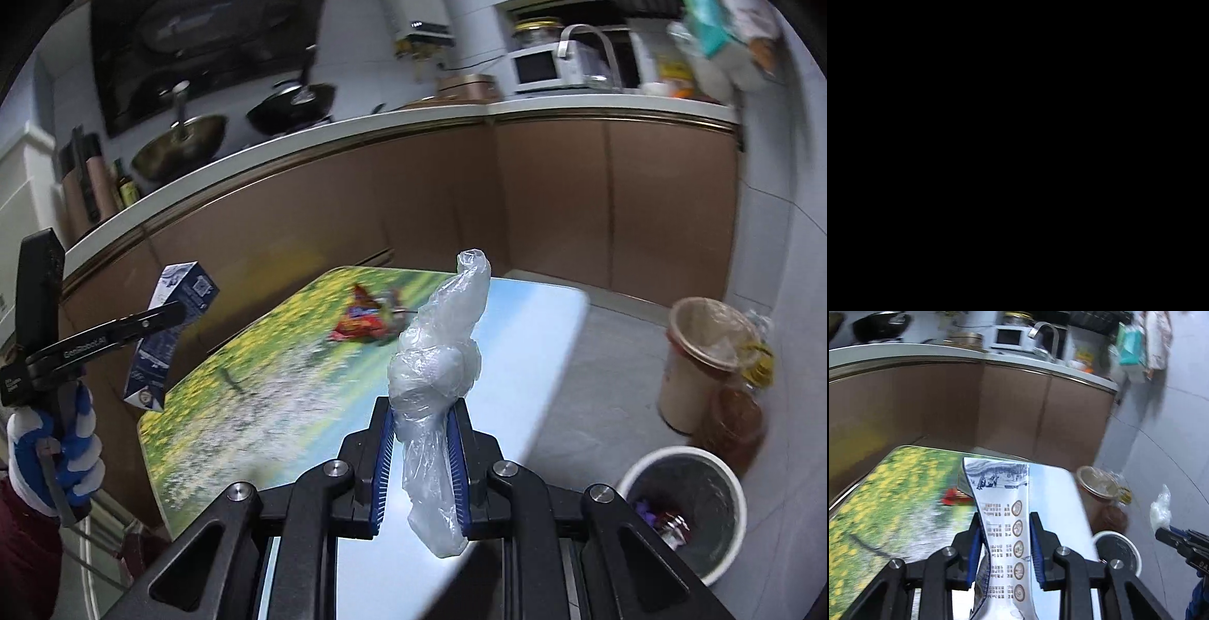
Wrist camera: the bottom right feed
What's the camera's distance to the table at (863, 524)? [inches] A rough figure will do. Around 10in.
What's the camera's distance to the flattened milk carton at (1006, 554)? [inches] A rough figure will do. Around 4in.
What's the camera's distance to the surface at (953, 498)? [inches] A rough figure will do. Around 14in.
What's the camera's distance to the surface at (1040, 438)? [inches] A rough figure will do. Around 49in.
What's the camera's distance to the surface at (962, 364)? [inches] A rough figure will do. Around 32in.
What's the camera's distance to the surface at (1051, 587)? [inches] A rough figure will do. Around 3in.
